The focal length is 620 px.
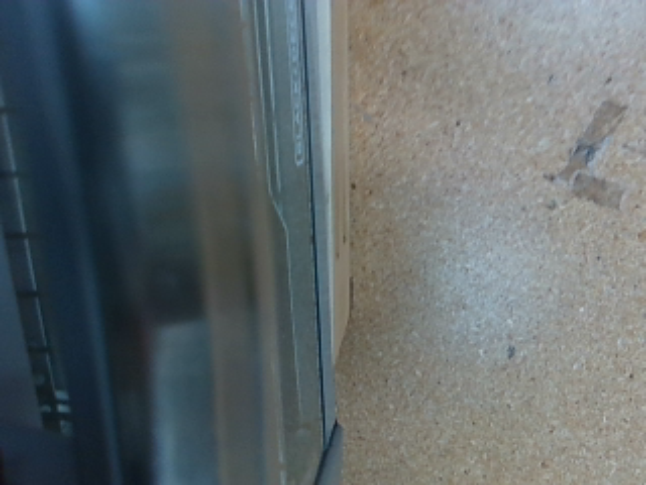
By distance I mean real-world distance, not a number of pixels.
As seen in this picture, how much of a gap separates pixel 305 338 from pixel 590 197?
0.16 meters

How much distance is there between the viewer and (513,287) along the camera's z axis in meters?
0.30

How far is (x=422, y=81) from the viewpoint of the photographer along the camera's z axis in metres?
0.29

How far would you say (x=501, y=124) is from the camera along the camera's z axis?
11.28 inches

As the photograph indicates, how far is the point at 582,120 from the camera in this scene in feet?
0.92

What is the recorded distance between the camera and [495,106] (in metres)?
0.28

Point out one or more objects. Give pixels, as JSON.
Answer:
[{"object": "oven", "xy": [283, 243]}]

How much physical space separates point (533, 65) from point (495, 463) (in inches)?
8.02

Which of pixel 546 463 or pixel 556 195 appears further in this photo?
pixel 546 463

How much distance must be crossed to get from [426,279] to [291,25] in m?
0.16

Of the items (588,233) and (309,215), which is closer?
(309,215)

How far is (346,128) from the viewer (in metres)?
0.28

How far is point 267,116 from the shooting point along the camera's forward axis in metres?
0.18

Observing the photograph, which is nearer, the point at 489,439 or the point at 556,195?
the point at 556,195

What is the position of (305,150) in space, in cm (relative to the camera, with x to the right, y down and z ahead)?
(-0.9, -3.0, 20.5)

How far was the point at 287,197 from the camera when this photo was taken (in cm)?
19.8

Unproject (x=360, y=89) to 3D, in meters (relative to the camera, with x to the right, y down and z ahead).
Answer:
(0.013, -0.071, 0.291)

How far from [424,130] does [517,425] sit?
16.0 centimetres
